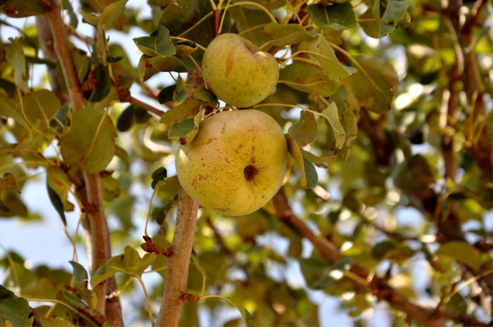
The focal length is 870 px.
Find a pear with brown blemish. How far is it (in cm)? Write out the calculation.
Location: (233, 162)
Edges: (187, 192), (282, 130)
Size in pixels = sqrt((282 - 187)^2 + (192 - 130)^2) = 113 px
Actual size ≈ 7.3 cm
Distance from the camera = focal length * actual size / size in pixels = 870 * 7.3 / 113 = 56.2 cm
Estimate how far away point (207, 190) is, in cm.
55.0
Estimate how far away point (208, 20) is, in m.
0.632
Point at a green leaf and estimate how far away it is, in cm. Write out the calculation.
Location: (89, 140)
Edges: (83, 169), (95, 109)
Size in pixels = sqrt((95 - 83)^2 + (169 - 109)^2) = 61 px
Actual size ≈ 4.9 cm
Distance from the camera = focal length * actual size / size in pixels = 870 * 4.9 / 61 = 69.9 cm
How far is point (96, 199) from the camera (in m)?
0.697
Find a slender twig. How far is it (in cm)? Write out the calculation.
Location: (146, 106)
Edges: (130, 99), (163, 113)
Size in pixels = sqrt((163 - 130)^2 + (113 - 99)^2) = 36 px
Actual size ≈ 2.7 cm
Distance from the camera = focal length * actual size / size in pixels = 870 * 2.7 / 36 = 65.2 cm
